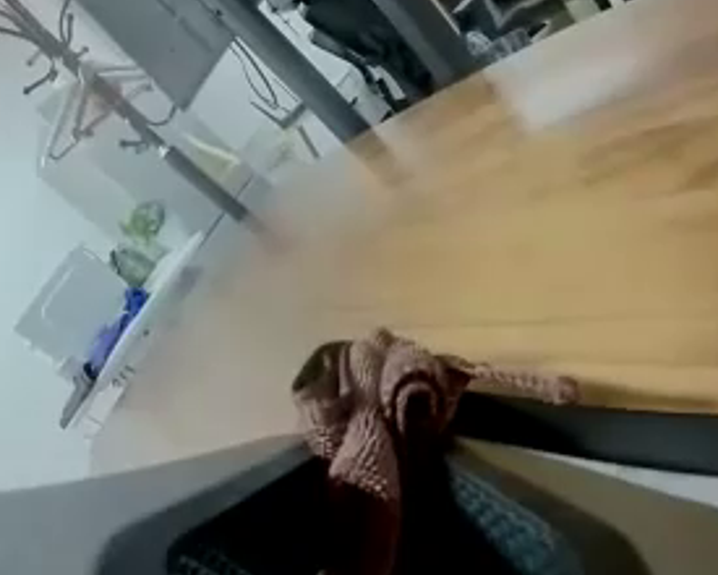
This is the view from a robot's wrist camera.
<question>How far back from the lens is the bunched brown cloth (cm)? Not visible? Then just say can't see it.</question>
<answer>Somewhere near 9.9 centimeters.</answer>
